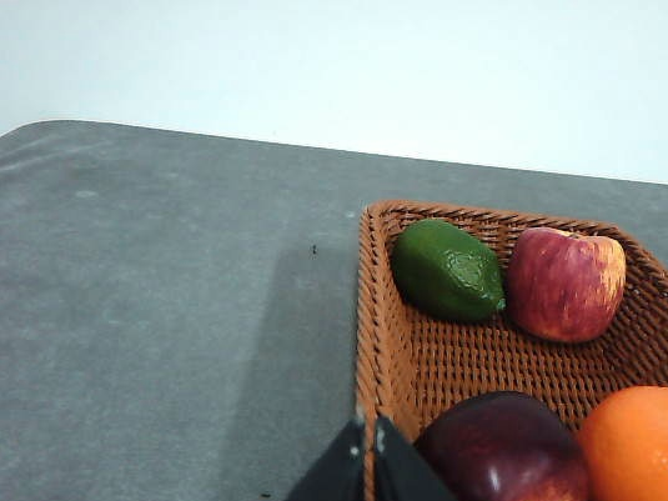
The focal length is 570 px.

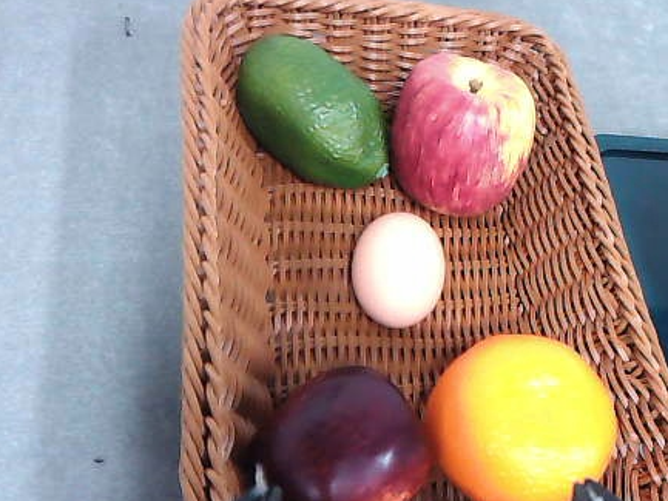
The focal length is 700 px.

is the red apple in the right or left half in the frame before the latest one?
right
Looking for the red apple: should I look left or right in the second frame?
right
